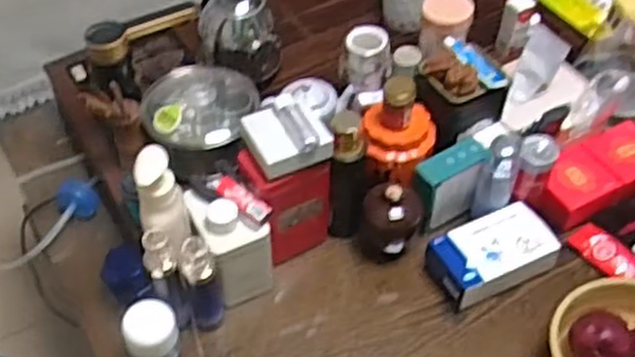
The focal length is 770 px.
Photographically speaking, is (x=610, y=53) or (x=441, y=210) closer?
(x=441, y=210)

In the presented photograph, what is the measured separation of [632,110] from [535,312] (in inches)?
15.30

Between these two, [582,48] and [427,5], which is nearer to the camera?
[427,5]

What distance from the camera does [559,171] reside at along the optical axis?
1.195m

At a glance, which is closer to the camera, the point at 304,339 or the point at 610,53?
the point at 304,339

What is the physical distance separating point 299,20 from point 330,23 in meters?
0.056

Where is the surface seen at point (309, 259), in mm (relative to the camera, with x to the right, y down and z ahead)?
(-13, 123, 1163)

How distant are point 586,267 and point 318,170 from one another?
0.429 metres

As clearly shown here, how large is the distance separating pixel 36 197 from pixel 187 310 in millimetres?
428

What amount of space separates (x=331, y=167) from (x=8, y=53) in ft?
3.798

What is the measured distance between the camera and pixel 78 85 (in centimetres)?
127.4

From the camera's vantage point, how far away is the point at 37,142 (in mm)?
1334

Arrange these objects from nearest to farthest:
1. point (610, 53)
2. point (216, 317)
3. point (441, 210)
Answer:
point (216, 317) < point (441, 210) < point (610, 53)

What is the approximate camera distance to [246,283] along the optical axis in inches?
41.95

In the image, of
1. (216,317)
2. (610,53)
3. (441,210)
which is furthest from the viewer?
(610,53)

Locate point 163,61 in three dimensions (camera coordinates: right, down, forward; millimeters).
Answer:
(-265, -201, 1316)

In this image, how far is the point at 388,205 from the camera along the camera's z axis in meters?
1.099

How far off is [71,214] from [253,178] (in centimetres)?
33.7

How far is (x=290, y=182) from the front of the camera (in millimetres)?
1031

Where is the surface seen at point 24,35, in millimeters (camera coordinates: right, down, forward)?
(-723, -356, 1851)

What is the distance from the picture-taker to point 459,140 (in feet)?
3.793

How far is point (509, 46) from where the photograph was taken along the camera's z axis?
1324 mm

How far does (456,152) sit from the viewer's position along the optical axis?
113.0 cm
